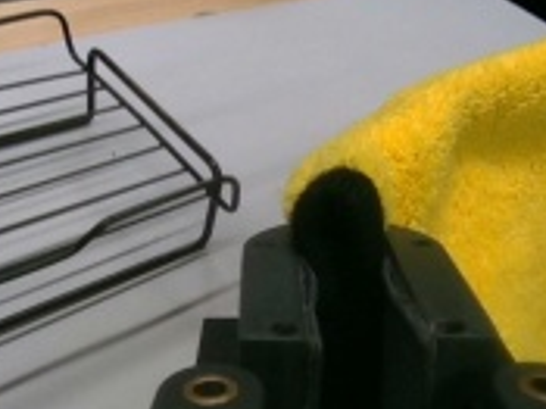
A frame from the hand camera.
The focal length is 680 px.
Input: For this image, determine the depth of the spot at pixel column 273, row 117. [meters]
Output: Approximately 0.404 m
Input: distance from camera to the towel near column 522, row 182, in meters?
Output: Approximately 0.164 m
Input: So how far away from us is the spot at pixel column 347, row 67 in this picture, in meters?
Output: Approximately 0.468 m
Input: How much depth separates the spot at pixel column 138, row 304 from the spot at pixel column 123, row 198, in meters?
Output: Approximately 0.049 m
